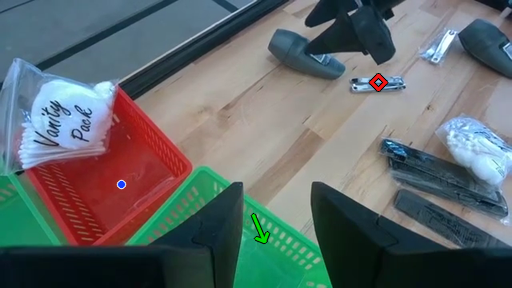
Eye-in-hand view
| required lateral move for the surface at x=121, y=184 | left |
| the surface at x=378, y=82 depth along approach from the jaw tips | 11.2 inches |
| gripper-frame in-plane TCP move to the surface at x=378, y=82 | right by 6.4 inches, up by 0.6 inches |
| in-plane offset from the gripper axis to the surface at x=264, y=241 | left by 0.2 inches, down by 4.7 inches |
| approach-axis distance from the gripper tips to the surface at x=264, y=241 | 4.4 inches |
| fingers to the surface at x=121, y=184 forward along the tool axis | 6.2 inches |
